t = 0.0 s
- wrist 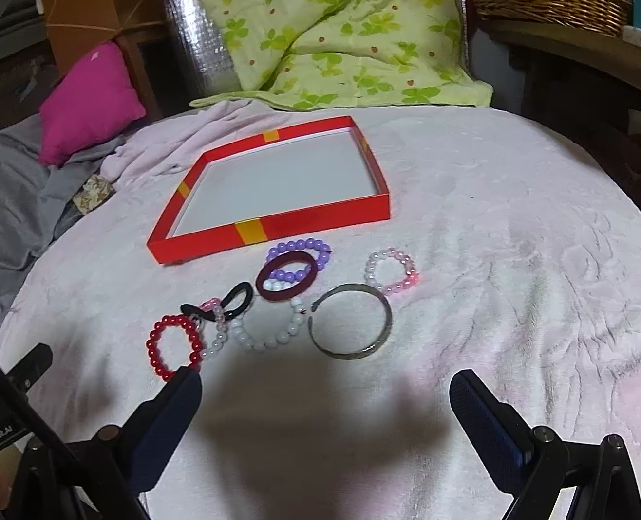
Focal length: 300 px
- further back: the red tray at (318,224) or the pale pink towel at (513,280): The red tray
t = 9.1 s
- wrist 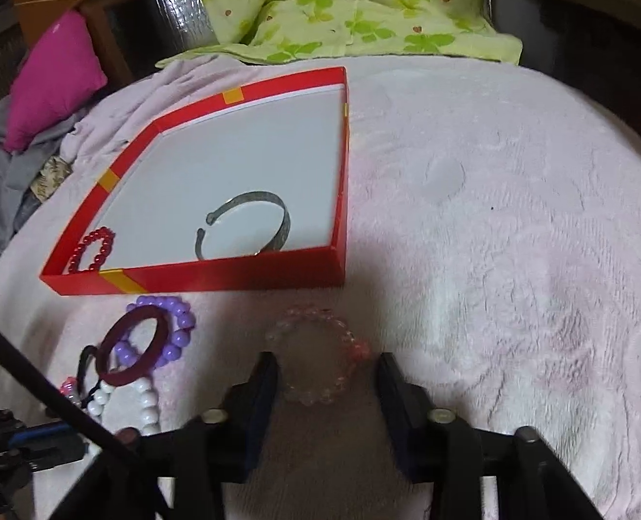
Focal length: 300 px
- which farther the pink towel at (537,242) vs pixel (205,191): Pixel (205,191)
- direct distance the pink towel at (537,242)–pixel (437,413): 13 centimeters
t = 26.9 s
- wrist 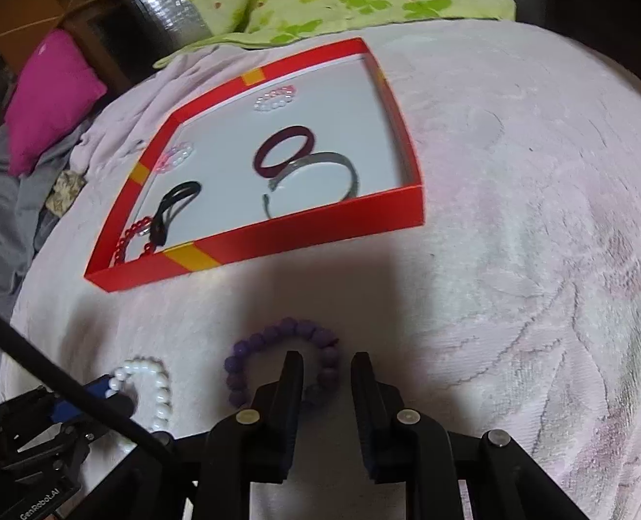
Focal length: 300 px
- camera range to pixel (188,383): 15 centimeters
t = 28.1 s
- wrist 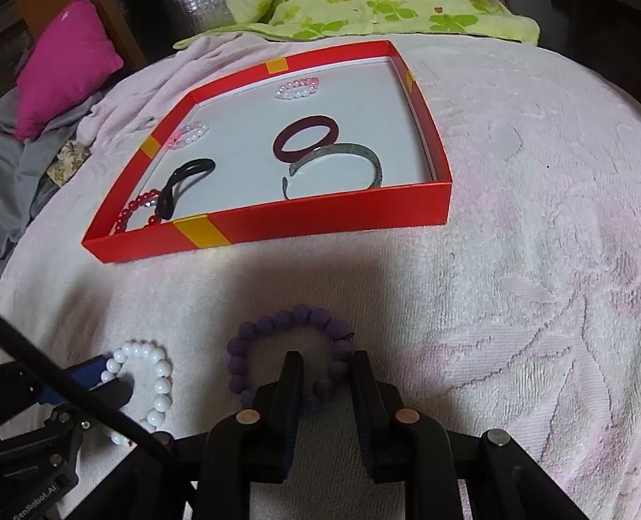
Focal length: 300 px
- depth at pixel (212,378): 13 centimeters
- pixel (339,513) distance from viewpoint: 9 centimeters
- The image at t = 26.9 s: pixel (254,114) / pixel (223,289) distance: 20 centimeters
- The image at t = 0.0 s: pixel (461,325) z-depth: 19 centimeters
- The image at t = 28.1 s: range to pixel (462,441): 7 centimeters
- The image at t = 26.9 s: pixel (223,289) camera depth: 17 centimeters
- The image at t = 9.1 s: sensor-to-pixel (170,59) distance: 54 centimeters
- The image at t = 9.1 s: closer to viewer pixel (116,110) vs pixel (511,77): Pixel (511,77)
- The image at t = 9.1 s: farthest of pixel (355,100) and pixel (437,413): Pixel (355,100)
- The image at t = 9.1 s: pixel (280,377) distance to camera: 12 centimeters
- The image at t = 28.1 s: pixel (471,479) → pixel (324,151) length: 20 centimeters
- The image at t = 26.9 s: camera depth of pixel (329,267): 16 centimeters
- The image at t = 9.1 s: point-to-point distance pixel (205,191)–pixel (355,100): 19 centimeters
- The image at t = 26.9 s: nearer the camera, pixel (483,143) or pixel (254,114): Pixel (483,143)
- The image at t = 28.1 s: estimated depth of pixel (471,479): 6 centimeters
